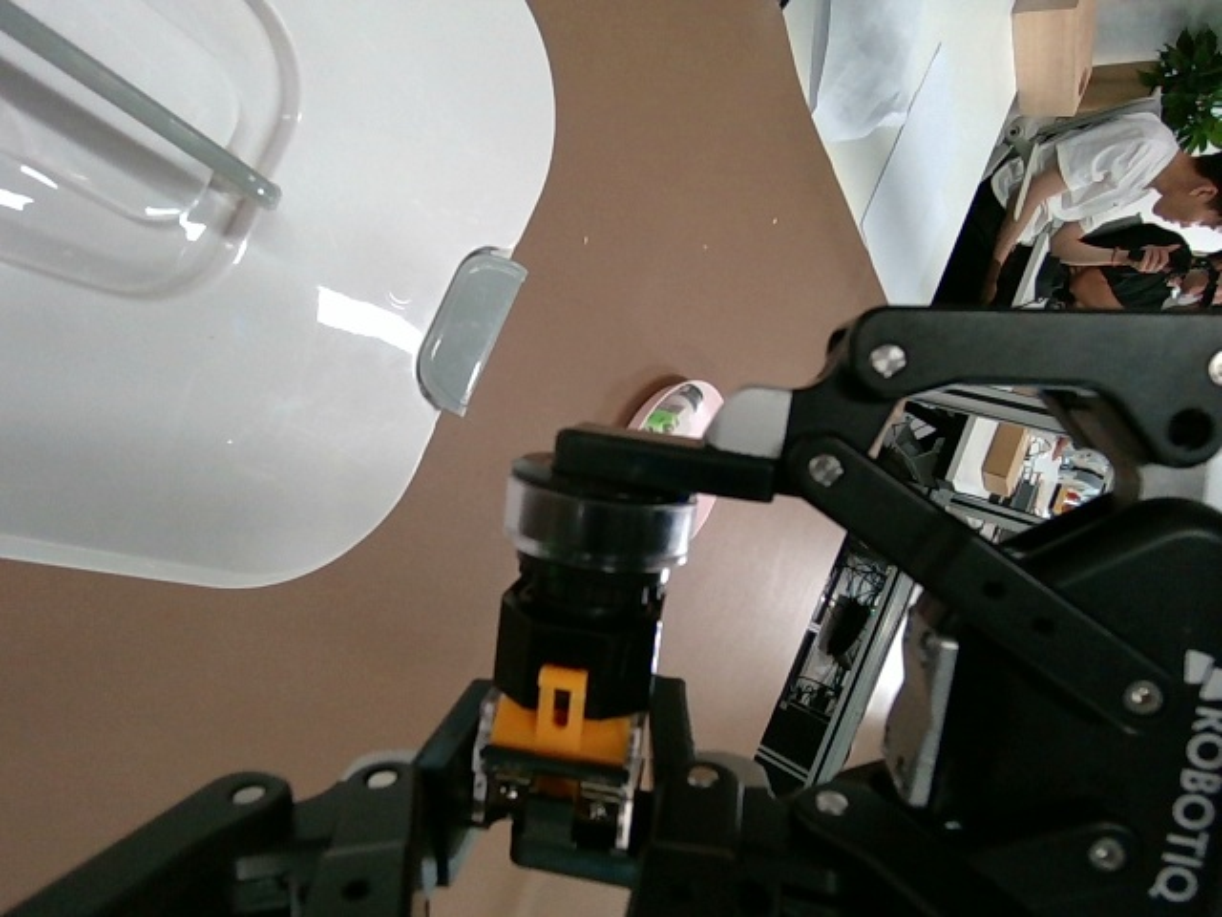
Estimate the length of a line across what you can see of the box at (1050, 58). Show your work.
True size ≈ 12.0 cm
Opposite edges: (1014, 58), (1091, 58)
Size in the image = 1091 - 1014 = 77 px
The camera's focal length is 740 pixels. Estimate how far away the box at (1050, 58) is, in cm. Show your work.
Distance = focal length * true size / size in the image = 740 * 12.0 / 77 = 115.3 cm
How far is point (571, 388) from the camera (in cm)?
57.5
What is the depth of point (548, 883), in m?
0.779
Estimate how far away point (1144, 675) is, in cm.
11.5
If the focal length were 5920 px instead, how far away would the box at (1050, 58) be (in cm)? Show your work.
Distance = focal length * true size / size in the image = 5920 * 12.0 / 77 = 922.6 cm
